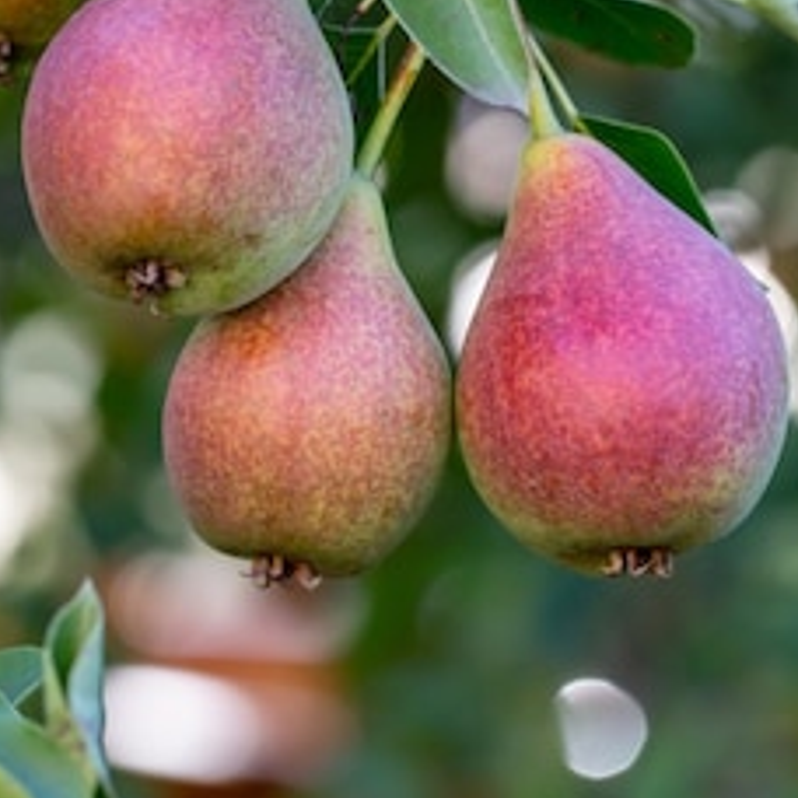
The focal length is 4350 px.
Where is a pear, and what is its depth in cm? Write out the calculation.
Location: (617, 369)
Edges: (579, 134), (649, 572)
Apparent size = sqrt((649 - 579)^2 + (572 - 134)^2) = 444 px
Actual size ≈ 8.5 cm
Depth = focal length * actual size / apparent size = 4350 * 8.5 / 444 = 83.3 cm
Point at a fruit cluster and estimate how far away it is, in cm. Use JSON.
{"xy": [316, 274], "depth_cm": 85.1}
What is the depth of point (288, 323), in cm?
84.4
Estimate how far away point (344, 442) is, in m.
0.83
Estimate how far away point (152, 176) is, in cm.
80.7
